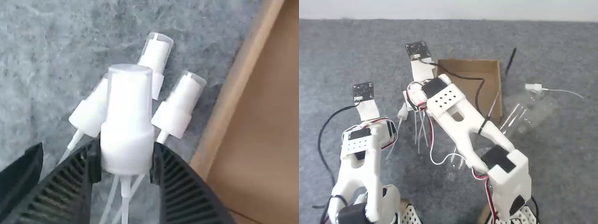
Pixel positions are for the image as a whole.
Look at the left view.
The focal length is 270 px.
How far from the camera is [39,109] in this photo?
216 mm

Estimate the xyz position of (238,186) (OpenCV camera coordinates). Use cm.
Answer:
(6.3, 5.2, 19.7)

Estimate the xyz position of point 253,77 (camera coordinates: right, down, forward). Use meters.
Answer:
(0.073, -0.024, 0.195)

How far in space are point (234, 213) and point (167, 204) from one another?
4.89 inches

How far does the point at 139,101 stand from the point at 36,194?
5.4cm

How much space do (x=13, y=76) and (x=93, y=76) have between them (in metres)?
0.068

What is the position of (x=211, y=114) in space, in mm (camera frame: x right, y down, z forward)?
(41, 2, 183)

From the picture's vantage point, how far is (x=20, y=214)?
0.278 feet

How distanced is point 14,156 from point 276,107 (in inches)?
7.96

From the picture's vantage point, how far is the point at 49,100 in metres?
0.215

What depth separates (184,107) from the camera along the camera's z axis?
185 millimetres

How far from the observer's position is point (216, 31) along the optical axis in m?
0.198

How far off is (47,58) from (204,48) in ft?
0.403

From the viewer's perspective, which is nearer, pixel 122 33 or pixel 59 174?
pixel 59 174

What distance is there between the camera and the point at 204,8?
0.200 metres

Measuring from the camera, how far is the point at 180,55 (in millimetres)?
201

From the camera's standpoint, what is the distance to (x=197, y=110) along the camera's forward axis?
0.197 metres

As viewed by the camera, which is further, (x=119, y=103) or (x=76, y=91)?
(x=76, y=91)

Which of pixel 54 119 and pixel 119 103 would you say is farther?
pixel 54 119

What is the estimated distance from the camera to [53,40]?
0.216 metres

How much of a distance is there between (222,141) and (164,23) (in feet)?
0.317
